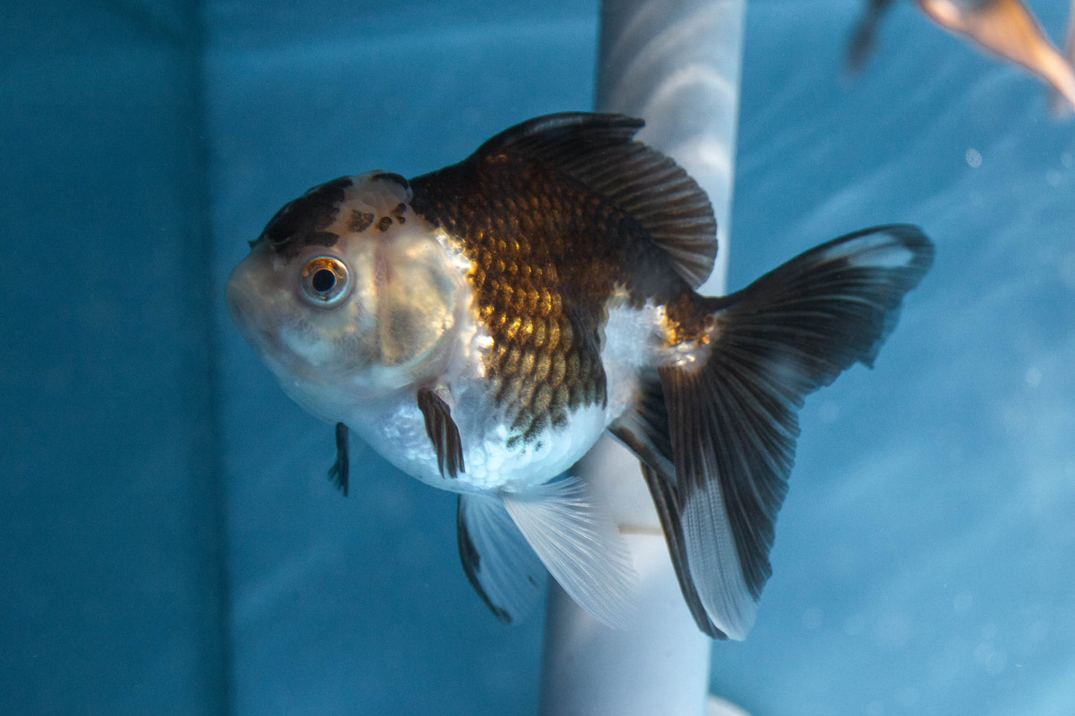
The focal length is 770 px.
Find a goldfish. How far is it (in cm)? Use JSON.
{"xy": [565, 355], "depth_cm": 13.1}
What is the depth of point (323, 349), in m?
0.11
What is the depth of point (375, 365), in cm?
11.7
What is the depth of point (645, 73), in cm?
19.6
